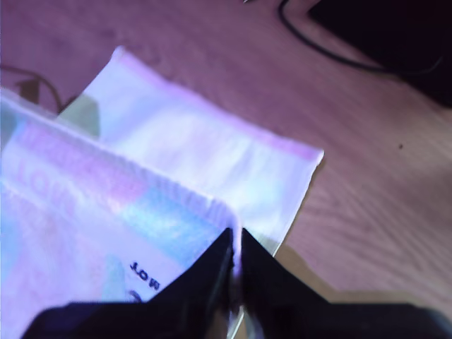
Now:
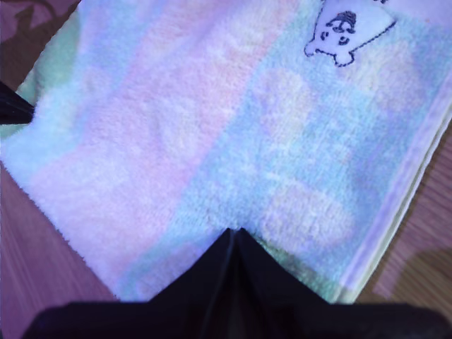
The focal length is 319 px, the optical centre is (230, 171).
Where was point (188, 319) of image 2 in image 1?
on the gripper
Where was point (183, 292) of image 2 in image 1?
on the gripper
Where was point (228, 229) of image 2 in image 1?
on the gripper
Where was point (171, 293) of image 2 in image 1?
on the gripper
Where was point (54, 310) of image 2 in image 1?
on the gripper
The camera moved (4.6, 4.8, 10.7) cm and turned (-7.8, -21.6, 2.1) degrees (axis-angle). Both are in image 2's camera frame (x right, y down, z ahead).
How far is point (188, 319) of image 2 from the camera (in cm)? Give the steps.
In image 1: it moves with the camera, so can't triangulate
Depth ≈ 5.5 cm
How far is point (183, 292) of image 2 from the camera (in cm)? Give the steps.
In image 1: it moves with the camera, so can't triangulate
Depth ≈ 8.2 cm
